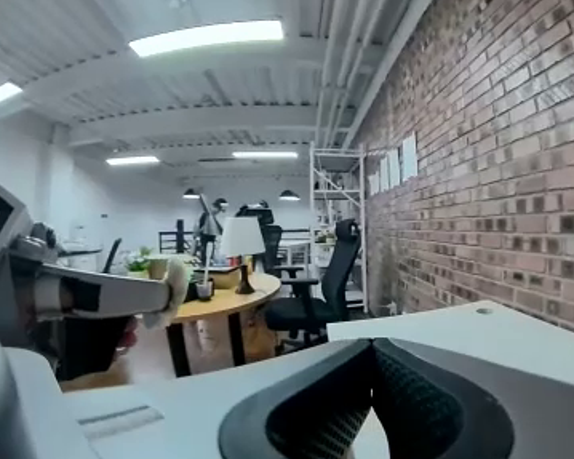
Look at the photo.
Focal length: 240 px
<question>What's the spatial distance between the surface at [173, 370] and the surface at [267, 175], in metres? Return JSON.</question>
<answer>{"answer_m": 3.33}</answer>
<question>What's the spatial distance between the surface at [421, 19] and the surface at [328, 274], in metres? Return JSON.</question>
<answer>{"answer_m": 1.98}</answer>
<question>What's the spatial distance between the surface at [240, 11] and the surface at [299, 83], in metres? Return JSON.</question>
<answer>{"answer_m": 1.39}</answer>
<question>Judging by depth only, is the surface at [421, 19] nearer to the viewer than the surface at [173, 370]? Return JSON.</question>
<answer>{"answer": true}</answer>
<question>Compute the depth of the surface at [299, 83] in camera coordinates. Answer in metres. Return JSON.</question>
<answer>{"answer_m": 3.07}</answer>
